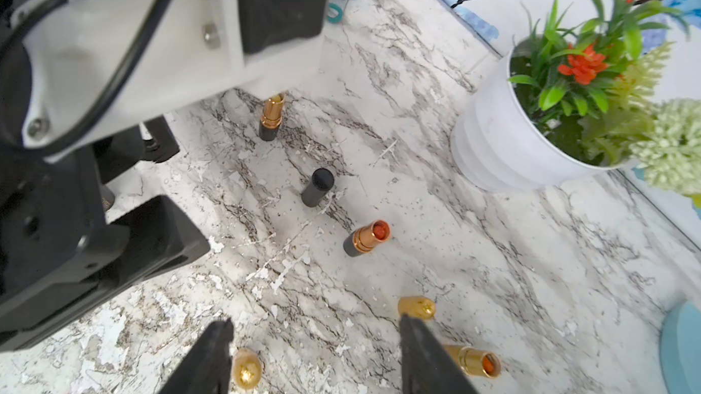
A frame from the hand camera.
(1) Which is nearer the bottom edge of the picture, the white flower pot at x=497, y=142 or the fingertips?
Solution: The fingertips are nearer the bottom of the picture than the white flower pot at x=497, y=142.
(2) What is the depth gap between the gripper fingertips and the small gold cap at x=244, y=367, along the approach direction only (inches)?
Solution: Roughly 3.3 inches.
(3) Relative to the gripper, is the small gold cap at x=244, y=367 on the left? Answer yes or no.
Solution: Yes
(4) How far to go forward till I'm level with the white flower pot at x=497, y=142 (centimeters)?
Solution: Roughly 21.5 centimeters.
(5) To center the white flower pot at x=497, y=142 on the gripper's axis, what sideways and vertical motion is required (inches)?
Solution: The gripper should go 6.7 inches to the right and 1.7 inches down.
